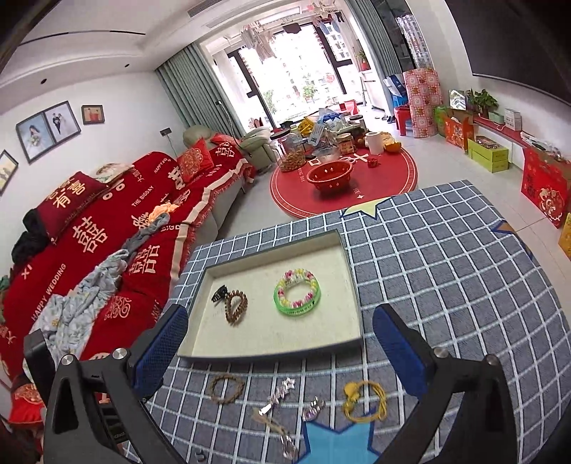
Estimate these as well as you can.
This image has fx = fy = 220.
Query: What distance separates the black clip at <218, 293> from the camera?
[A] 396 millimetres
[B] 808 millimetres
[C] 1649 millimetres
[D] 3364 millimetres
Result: [A] 396 millimetres
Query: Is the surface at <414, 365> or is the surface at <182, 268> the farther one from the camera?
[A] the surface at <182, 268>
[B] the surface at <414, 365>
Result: [A] the surface at <182, 268>
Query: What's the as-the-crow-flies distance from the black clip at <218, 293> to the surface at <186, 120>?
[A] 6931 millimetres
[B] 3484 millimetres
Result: [B] 3484 millimetres
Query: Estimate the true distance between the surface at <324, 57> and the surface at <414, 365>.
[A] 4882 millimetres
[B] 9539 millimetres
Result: [A] 4882 millimetres
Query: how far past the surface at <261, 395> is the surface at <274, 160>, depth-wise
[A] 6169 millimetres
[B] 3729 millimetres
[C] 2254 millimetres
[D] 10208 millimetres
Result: [C] 2254 millimetres
